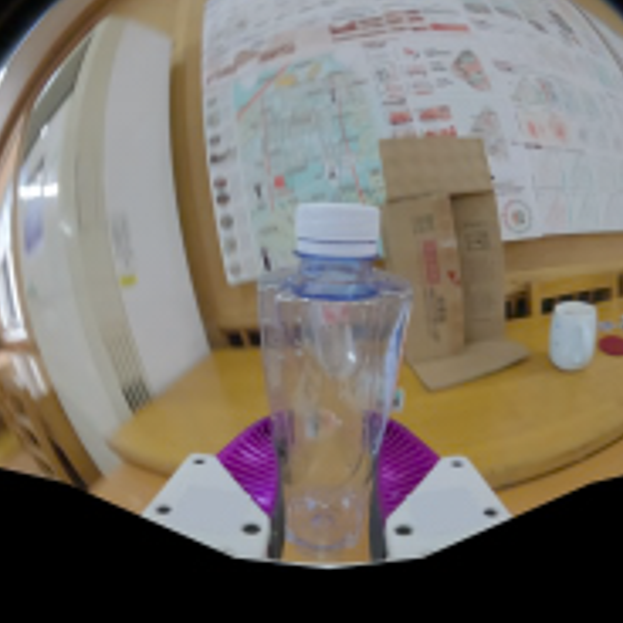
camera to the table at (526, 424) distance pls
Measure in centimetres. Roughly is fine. 28 centimeters
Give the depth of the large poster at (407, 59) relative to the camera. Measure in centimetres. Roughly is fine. 52 centimeters
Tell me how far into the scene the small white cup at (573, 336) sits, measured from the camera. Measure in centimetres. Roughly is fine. 31 centimeters
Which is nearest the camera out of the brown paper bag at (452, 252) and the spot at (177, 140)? the brown paper bag at (452, 252)
